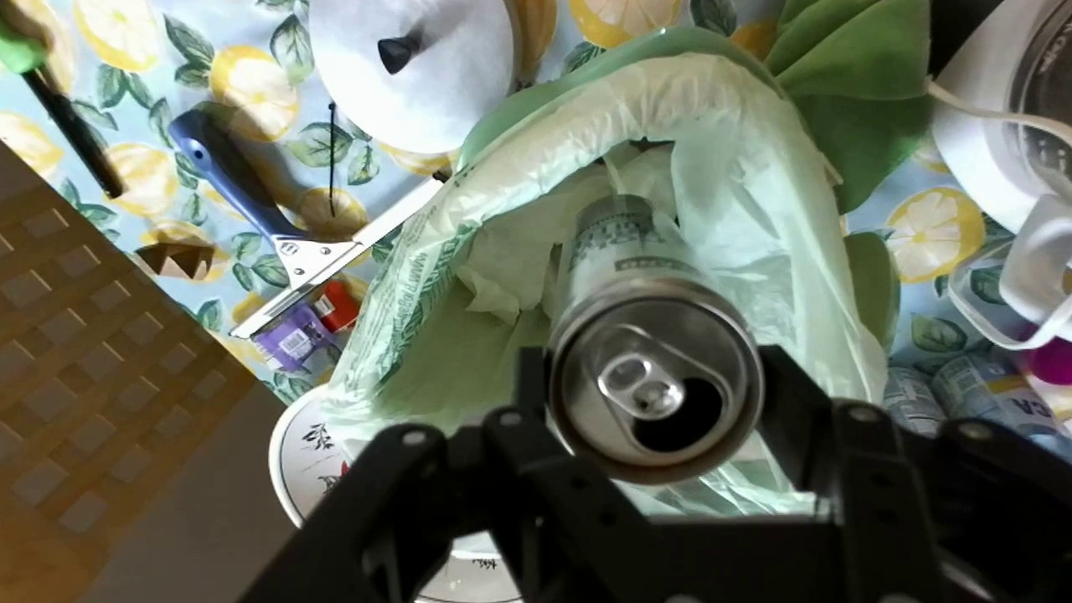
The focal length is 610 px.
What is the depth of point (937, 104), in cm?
38.4
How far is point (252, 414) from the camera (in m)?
0.860
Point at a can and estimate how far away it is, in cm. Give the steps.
Position in the image: (657, 367)
Opposite edges: (551, 336), (754, 343)
Size in the image = √((754 - 551)² + (343 - 336)²) = 203 px
Physical size ≈ 4.8 cm
Depth = focal length · physical size / size in the image = 610 · 4.8 / 203 = 14.4 cm
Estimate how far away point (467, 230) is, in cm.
28.9
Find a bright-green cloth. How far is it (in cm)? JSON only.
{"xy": [847, 59], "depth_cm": 36.4}
